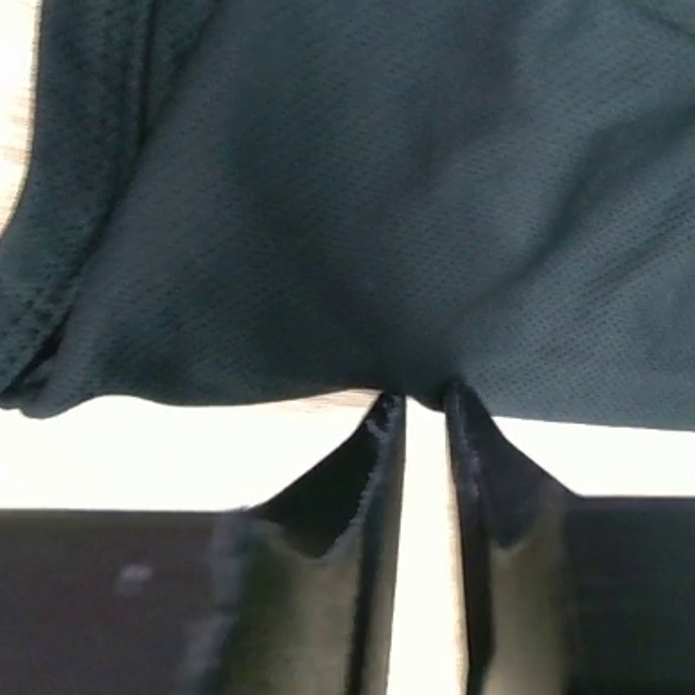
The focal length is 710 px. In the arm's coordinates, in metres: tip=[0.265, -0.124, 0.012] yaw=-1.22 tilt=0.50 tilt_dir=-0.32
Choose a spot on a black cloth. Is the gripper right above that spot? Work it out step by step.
Black cloth: pixel (604, 149)
Where the gripper would land: (427, 397)
Gap right in the picture ≈ 0.035 m
Gap up in the picture ≈ 0.051 m
Picture right, in the arm's axes = (cos(yaw), sin(yaw)) = (cos(-1.22), sin(-1.22)) = (0.344, -0.939)
Picture up, in the arm's axes = (-sin(yaw), cos(yaw)) = (0.939, 0.344)
Move = gap right × picture right + gap up × picture up = 0.035 × (0.344, -0.939) + 0.051 × (0.939, 0.344) = (0.060, -0.015) m
Goal = tip + move = (0.265, -0.124) + (0.060, -0.015) = (0.325, -0.139) m
Distance to move = √(0.060² + (-0.015)²) = 0.062 m
Lined up (within 0.02 m)? 0.062 ≥ 0.02, so no
